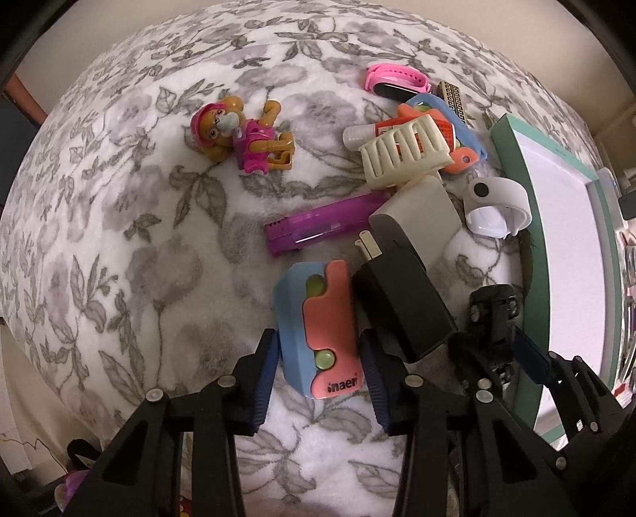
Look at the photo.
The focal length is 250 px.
> Please determine how far apart the surface at column 417, row 82 and the surface at column 390, row 220 are.
Roughly 176 mm.
> Please determine how far apart the surface at column 221, row 261 and the surface at column 479, row 273 are.
Roughly 171 mm.
> Please determine how far apart the surface at column 318, row 253 and the surface at column 309, row 219 are.
Roughly 21 mm.
> the depth at the surface at column 417, row 82?
167 mm or so.
> Depth check: which is nearer the camera, the surface at column 479, row 273 or the surface at column 301, row 267?
The surface at column 301, row 267.
> How far does the camera sit from the surface at column 318, row 253?
It's roughly 143 mm from the lens.
